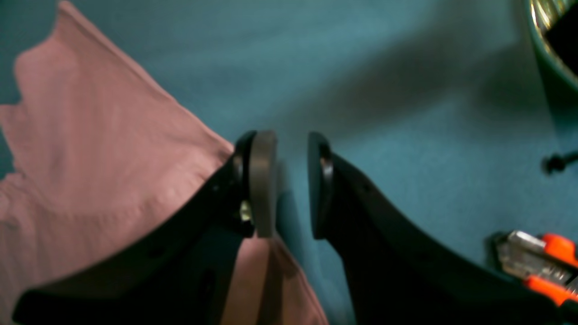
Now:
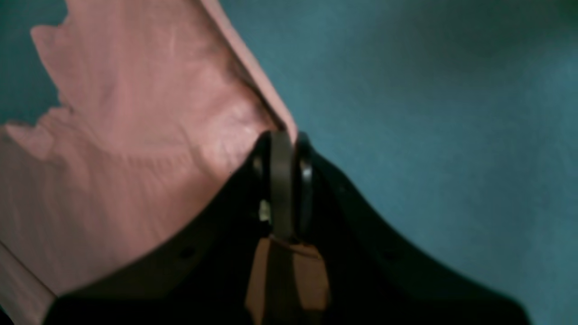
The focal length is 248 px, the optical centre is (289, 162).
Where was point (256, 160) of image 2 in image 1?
on the gripper
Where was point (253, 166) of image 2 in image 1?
on the gripper
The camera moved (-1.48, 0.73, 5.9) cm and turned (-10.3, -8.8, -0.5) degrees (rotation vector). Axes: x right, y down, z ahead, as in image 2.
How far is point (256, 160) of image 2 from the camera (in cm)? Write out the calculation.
Match in image 1: it moves with the camera, so can't triangulate
Depth ≈ 9.1 cm
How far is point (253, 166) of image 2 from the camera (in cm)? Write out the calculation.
Match in image 1: it moves with the camera, so can't triangulate
Depth ≈ 9.0 cm
